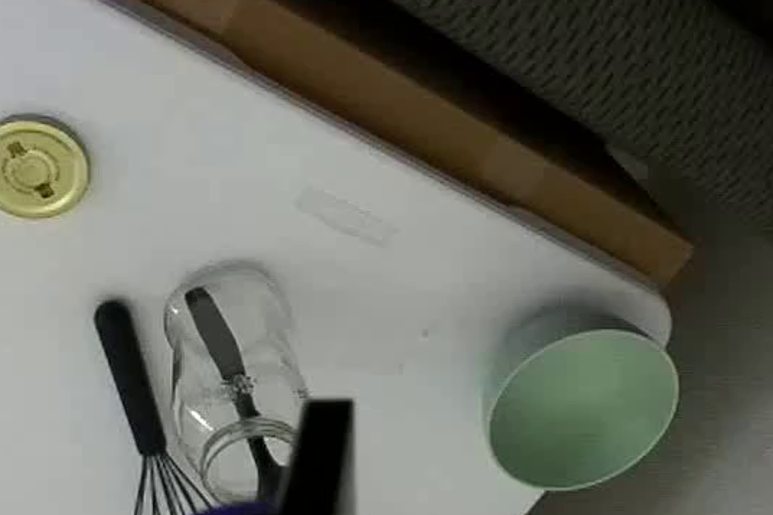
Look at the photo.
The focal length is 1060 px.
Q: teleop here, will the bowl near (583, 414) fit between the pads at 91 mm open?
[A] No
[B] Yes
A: A
